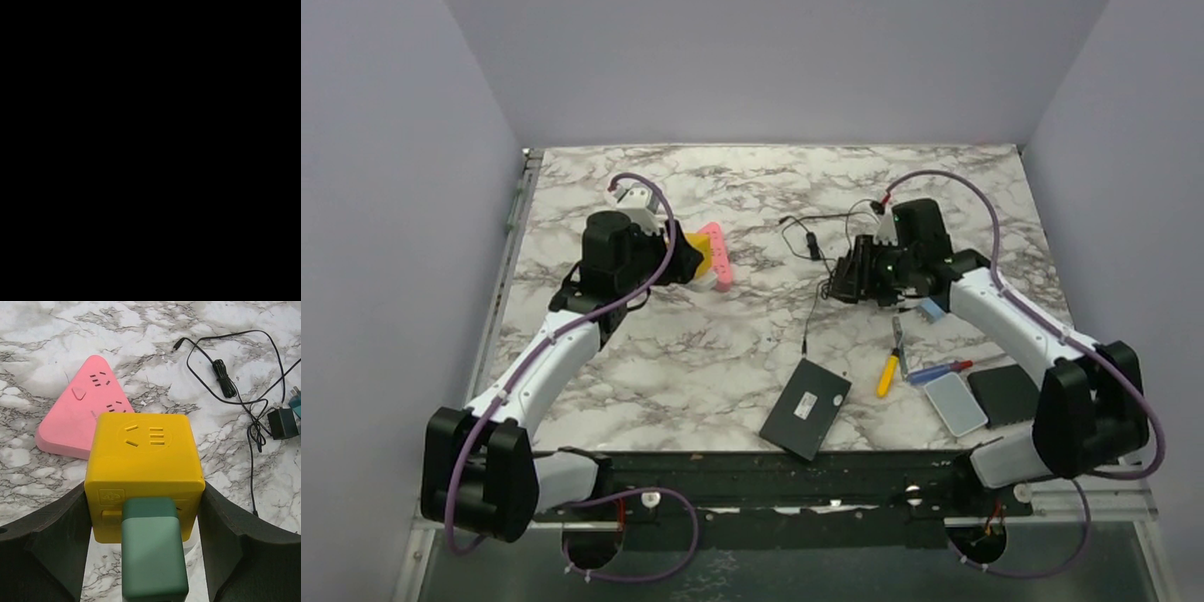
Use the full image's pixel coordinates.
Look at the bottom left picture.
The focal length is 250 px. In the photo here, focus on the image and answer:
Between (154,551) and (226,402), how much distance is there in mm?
347

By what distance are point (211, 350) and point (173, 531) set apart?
1.264 ft

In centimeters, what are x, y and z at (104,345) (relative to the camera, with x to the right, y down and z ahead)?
(-6.5, -15.1, 35.2)

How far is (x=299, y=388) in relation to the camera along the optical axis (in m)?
0.47

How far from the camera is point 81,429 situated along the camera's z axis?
0.886ft

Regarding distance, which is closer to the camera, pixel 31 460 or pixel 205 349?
pixel 31 460

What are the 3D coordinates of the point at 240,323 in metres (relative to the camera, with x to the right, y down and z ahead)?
(0.171, -0.242, 0.458)

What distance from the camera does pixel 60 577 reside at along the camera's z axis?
0.09 metres

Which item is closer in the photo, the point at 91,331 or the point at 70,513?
the point at 70,513

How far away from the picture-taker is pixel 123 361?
1.166 feet

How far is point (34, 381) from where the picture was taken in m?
0.31

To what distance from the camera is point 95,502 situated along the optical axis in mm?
122

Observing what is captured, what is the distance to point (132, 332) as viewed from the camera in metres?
0.37

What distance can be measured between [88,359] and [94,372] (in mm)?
18

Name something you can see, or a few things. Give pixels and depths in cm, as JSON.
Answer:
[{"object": "yellow cube socket", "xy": [143, 466], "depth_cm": 12.1}, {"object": "pink triangular socket block", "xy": [77, 411], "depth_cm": 27.4}, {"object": "green plug", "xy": [152, 552], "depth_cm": 10.0}]

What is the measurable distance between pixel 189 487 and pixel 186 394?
0.930 feet

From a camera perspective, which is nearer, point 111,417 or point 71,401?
point 111,417

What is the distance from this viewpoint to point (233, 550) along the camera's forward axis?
76mm
